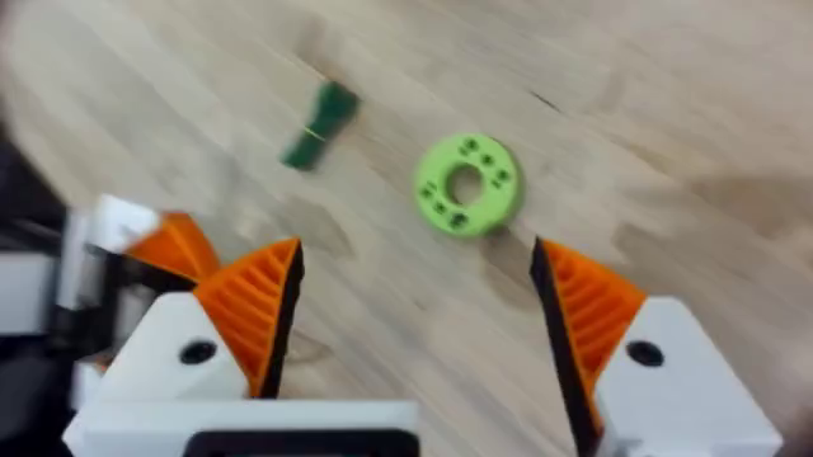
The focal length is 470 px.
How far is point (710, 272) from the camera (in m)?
0.34
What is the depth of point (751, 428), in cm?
9.8
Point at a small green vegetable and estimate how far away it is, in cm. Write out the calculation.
Location: (319, 123)
Endpoints: (301, 169), (345, 87)
Apparent size = √((345 − 301)² + (169 − 87)²) = 93 px
Real size ≈ 9.1 cm
Depth = focal length × real size / apparent size = 470 × 9.1 / 93 = 46.0 cm
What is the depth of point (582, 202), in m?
0.37
